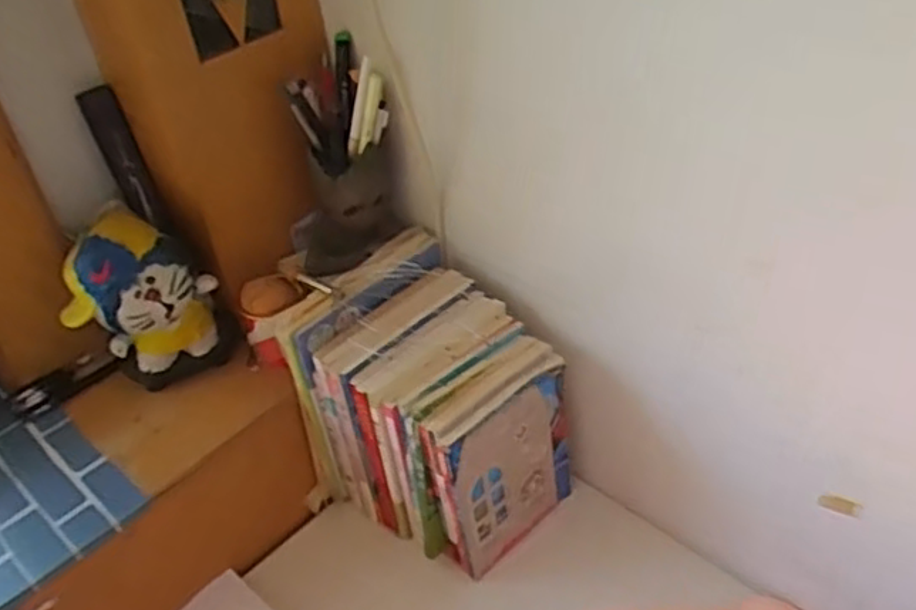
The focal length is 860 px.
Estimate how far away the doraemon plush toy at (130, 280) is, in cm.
87.7
